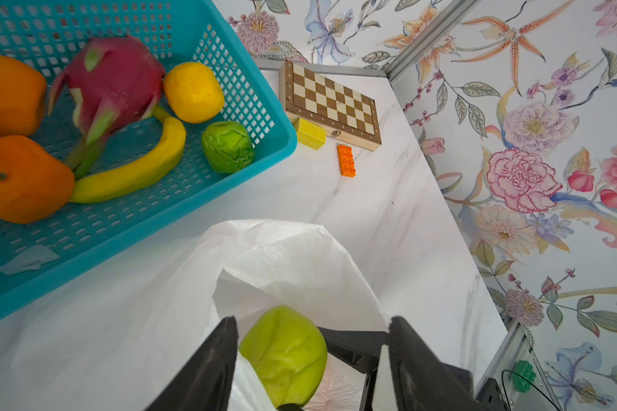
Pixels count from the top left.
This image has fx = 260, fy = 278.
Which would a tape measure from the camera show a bigger reading for, the yellow banana or the green fruit near [282, 346]?
Answer: The yellow banana
Which way should I push the yellow banana to get it farther from the orange near [10, 181]: right or left, from the camera's view?
Answer: Right
Which fits the blank to make this true, farther from or closer to: 'the green fruit near [282, 346] is ___ the camera than the yellow banana'?
Answer: Closer to
In the camera's image, would moving the orange near [10, 181] straight to the right head it toward the yellow banana?
Answer: Yes
